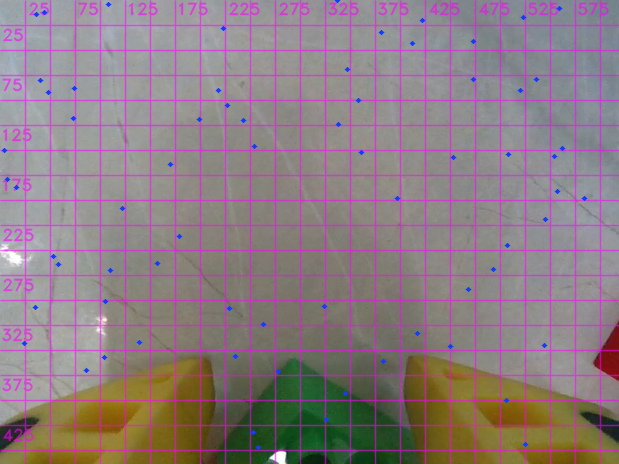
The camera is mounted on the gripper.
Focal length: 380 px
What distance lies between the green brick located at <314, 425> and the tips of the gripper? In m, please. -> Around 0.018 metres
